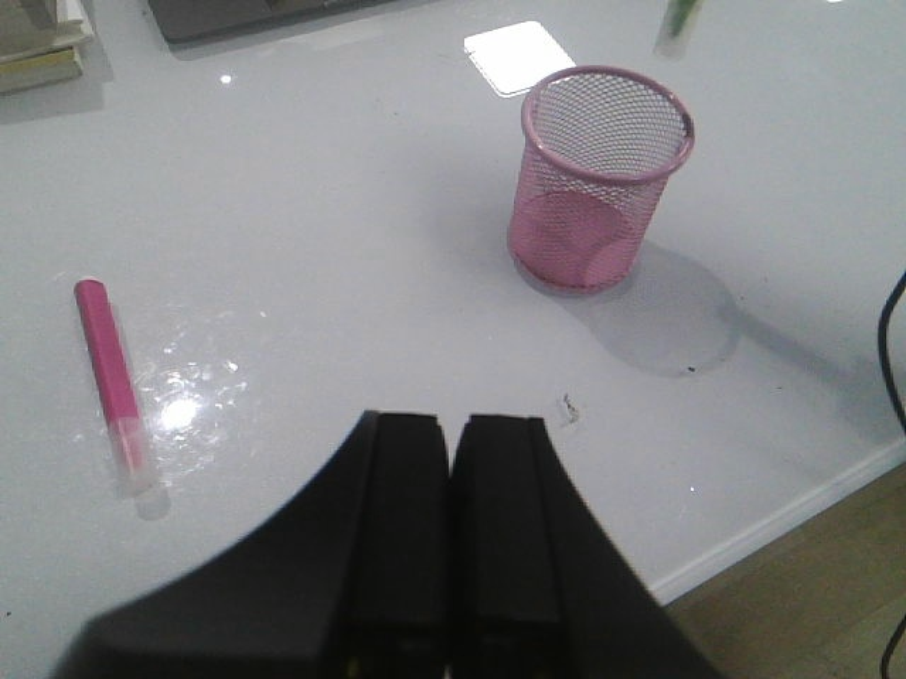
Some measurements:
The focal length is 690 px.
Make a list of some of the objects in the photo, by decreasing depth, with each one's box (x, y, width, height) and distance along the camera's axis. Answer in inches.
1. white square paper: [464, 21, 111, 75], 21.4 in
2. book: [0, 47, 82, 46], 19.2 in
3. pink mesh pen holder: [508, 66, 186, 227], 16.2 in
4. pink marker: [74, 279, 85, 218], 13.6 in

